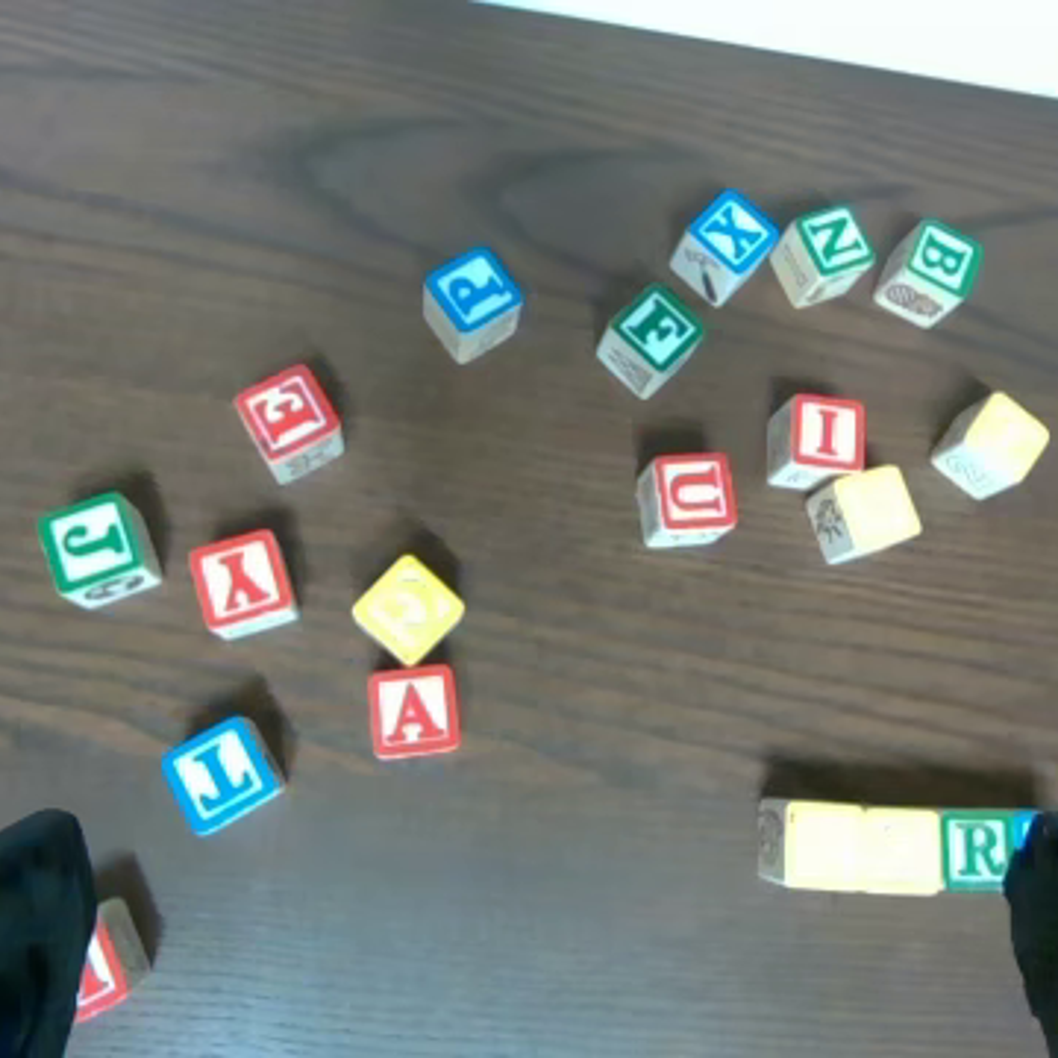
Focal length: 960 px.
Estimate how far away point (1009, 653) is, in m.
0.41
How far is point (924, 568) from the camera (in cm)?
41.0
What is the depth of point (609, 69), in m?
0.45
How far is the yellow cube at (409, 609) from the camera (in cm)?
33.8
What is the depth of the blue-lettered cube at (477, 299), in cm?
37.8
